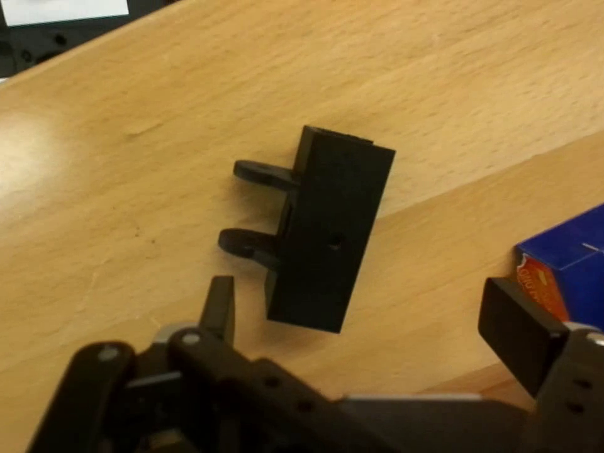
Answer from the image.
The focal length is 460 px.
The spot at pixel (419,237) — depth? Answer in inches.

That's 8.6 in.

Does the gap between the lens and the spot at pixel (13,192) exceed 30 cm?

no

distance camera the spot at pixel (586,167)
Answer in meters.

Depth: 0.216 m.

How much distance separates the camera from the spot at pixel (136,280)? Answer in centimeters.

Approximately 21.0 cm.

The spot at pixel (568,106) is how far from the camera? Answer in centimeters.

The spot at pixel (568,106) sits about 20.7 cm away.

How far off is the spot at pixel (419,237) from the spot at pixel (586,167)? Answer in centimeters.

Around 7.9 cm, point to point.

